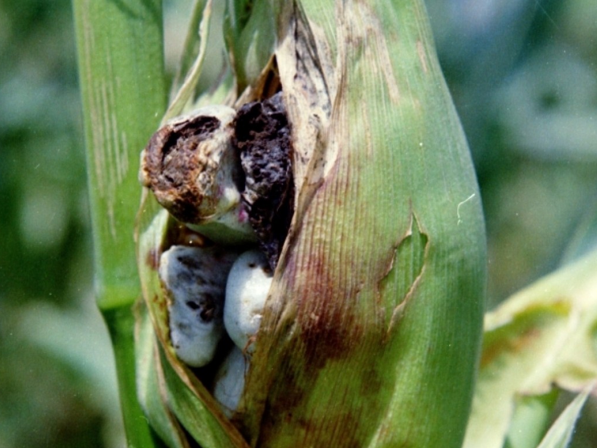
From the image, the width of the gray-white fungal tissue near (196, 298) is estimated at 0.8 centimetres.
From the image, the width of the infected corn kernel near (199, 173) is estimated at 1.3 centimetres.
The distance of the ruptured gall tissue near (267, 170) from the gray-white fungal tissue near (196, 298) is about 2.3 centimetres.
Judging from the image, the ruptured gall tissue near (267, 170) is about 2.6 centimetres long.
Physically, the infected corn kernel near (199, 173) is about 2.0 centimetres in length.
